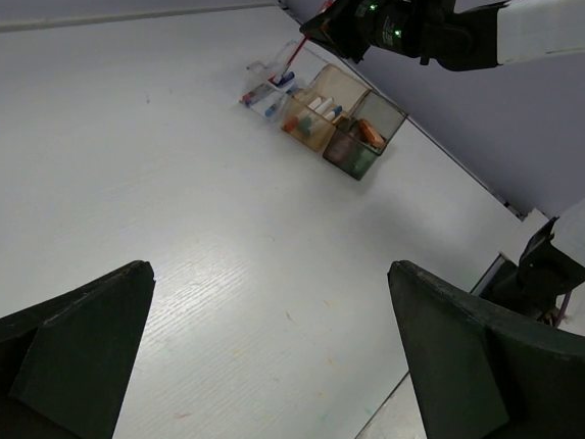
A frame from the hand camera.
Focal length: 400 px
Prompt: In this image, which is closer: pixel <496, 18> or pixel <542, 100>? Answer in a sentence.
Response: Of pixel <496, 18> and pixel <542, 100>, the one in front from the camera's view is pixel <496, 18>.

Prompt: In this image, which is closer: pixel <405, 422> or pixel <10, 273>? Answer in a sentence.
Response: Of pixel <405, 422> and pixel <10, 273>, the one in front from the camera's view is pixel <10, 273>.

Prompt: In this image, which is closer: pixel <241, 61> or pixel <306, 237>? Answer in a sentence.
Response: Of pixel <241, 61> and pixel <306, 237>, the one in front from the camera's view is pixel <306, 237>.

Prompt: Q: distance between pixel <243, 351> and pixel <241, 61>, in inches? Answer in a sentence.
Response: Measured in 3D, the distance from pixel <243, 351> to pixel <241, 61> is 20.9 inches.

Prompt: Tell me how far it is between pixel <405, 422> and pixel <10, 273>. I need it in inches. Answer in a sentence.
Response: Measured in 3D, the distance from pixel <405, 422> to pixel <10, 273> is 16.8 inches.

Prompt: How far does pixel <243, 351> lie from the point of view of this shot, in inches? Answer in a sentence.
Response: The distance from the camera to pixel <243, 351> is 16.1 inches.

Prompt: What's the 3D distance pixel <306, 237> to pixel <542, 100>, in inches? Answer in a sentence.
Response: Going straight from pixel <306, 237> to pixel <542, 100> covers 19.9 inches.

